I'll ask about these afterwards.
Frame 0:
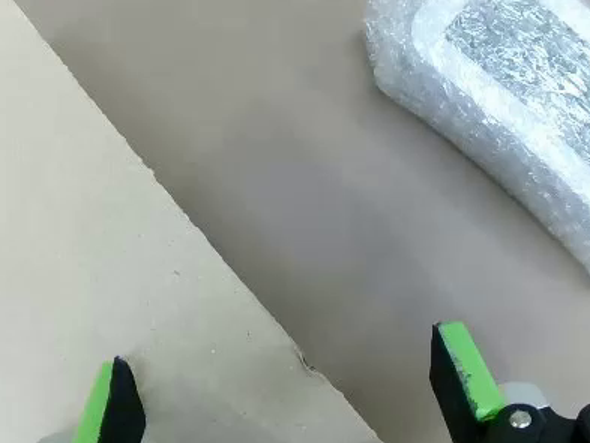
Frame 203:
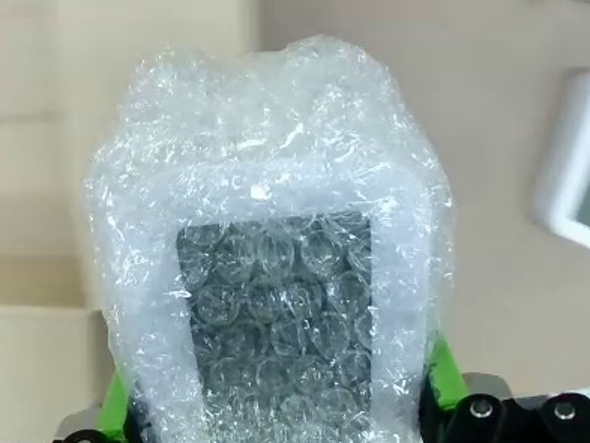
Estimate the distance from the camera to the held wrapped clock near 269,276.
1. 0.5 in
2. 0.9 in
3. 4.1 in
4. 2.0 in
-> 3.
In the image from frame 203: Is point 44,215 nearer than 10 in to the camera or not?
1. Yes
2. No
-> 2.
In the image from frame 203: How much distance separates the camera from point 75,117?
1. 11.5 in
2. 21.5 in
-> 1.
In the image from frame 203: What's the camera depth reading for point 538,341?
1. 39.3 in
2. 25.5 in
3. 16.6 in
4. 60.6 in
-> 3.
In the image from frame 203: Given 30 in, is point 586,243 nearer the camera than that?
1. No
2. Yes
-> 2.
